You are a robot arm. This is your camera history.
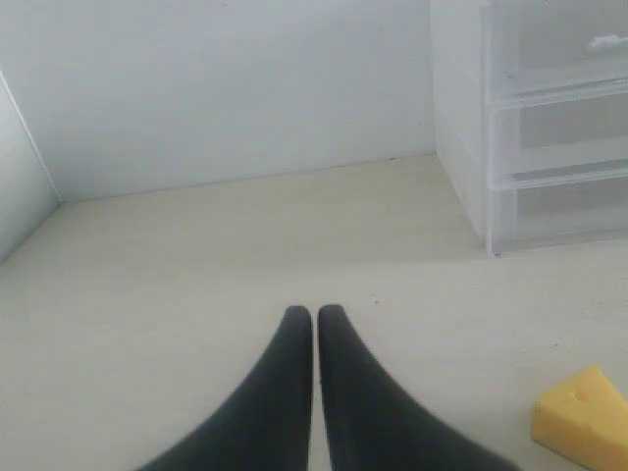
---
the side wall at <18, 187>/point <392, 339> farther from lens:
The side wall at <18, 187>
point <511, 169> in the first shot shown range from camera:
41cm
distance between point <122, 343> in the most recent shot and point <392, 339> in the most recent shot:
24cm
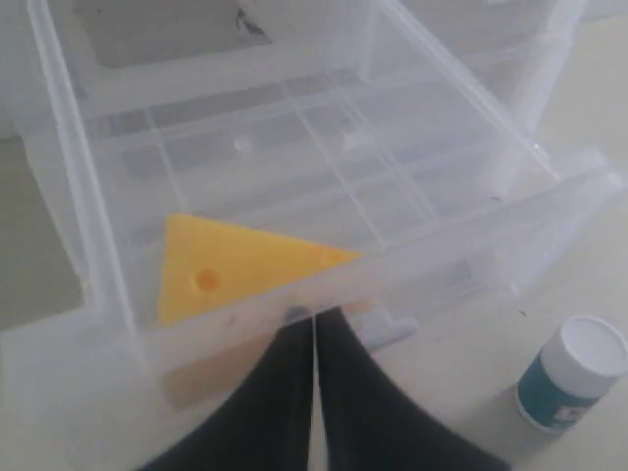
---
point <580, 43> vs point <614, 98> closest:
Point <614, 98>
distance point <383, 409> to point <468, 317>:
30cm
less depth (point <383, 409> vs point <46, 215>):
Point <383, 409>
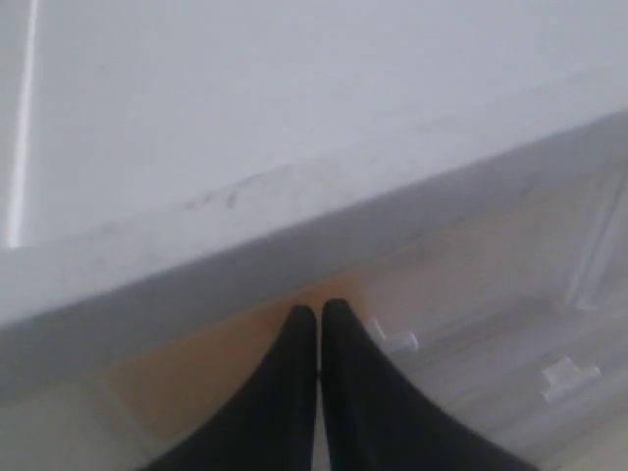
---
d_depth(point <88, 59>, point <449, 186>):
6cm
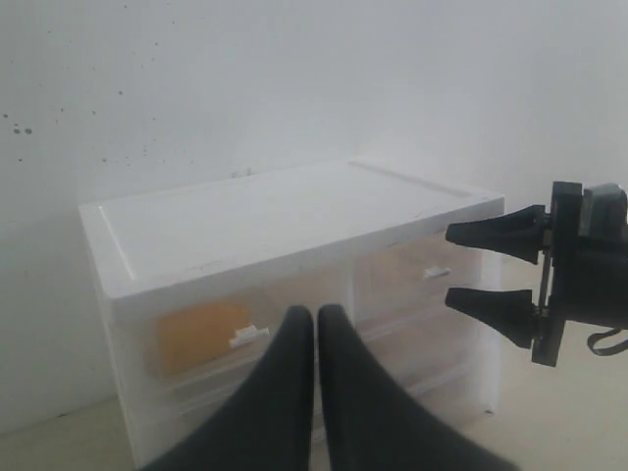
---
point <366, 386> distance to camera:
8cm
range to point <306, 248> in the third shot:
9cm
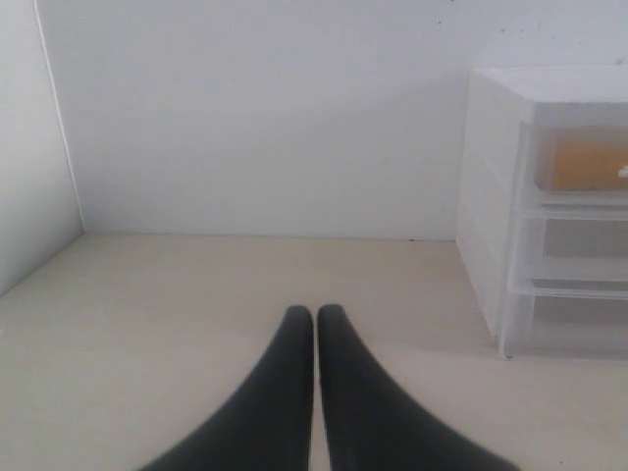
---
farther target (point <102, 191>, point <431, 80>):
Point <102, 191>
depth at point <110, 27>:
62cm
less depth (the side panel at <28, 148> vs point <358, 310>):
Point <358, 310>
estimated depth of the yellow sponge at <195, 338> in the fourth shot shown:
33cm
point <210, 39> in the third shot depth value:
17cm
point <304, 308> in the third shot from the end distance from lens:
11cm
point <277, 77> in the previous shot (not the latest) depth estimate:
56cm
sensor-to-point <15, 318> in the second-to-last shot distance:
49cm
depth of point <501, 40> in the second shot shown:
33cm
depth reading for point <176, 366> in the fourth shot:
33cm
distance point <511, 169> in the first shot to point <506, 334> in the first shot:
14cm
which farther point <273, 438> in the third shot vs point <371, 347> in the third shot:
Point <371, 347> in the third shot
